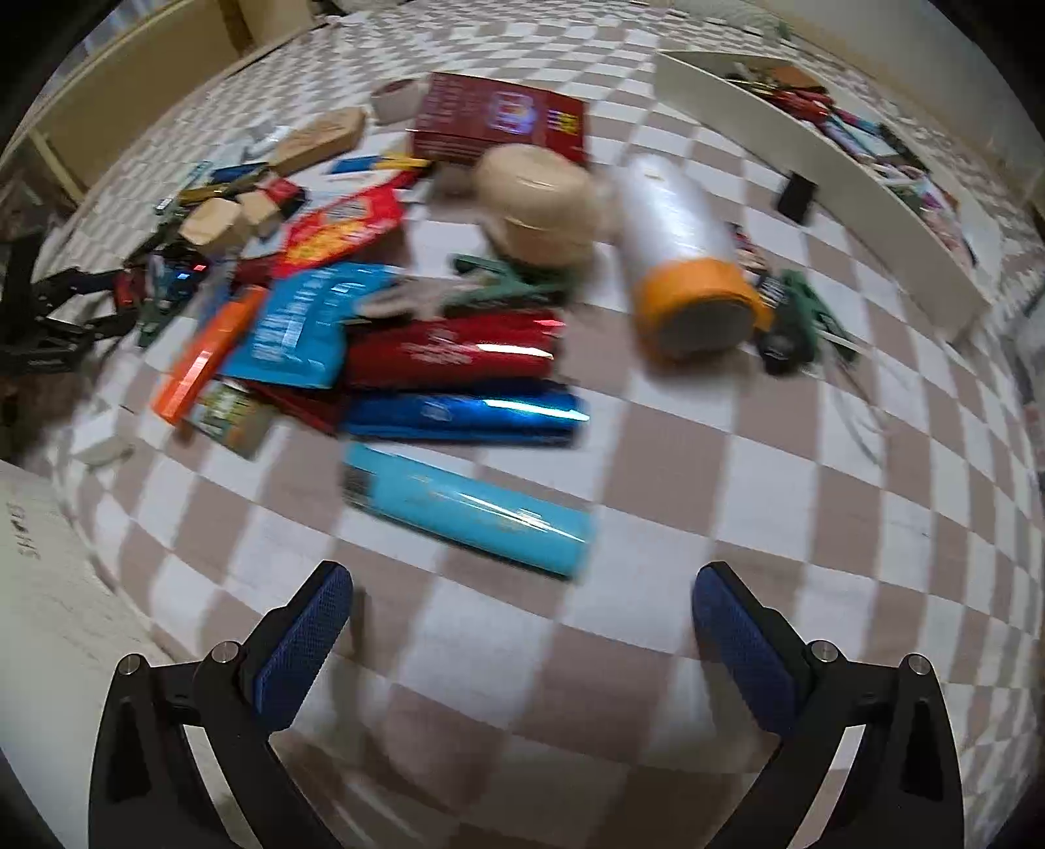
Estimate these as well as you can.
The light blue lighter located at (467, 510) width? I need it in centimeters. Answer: around 2.1 centimeters
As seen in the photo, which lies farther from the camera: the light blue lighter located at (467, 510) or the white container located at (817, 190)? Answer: the white container
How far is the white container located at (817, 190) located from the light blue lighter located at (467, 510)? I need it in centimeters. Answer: around 29.7 centimeters
